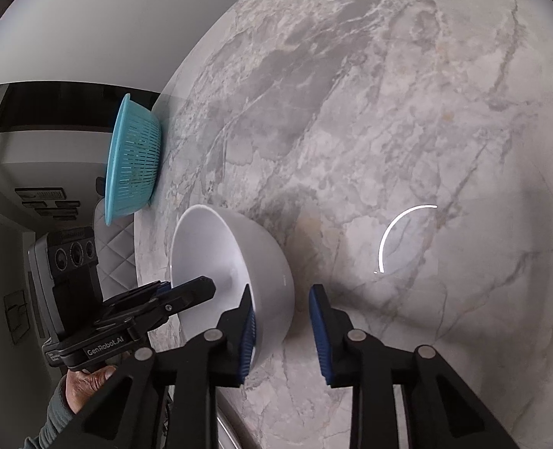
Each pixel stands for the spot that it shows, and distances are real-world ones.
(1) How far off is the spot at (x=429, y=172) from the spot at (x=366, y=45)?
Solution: 8.9 cm
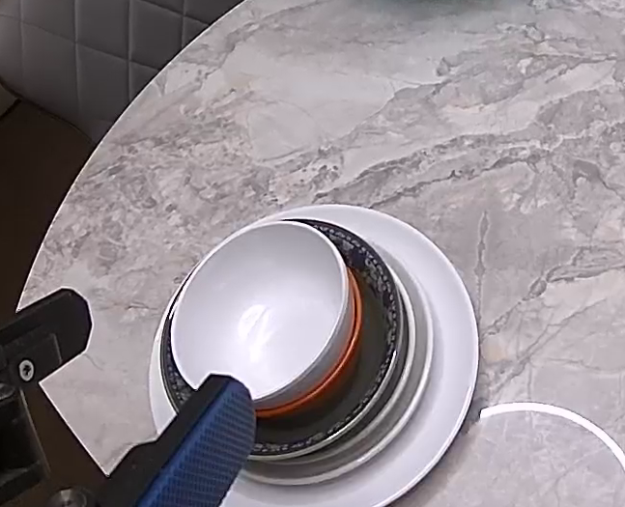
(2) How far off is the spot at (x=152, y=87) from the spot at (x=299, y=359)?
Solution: 42.3 cm
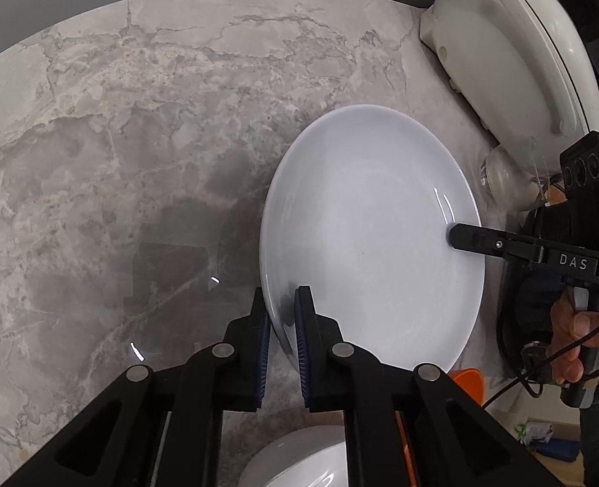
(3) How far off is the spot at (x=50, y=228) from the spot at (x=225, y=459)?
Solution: 17.6 cm
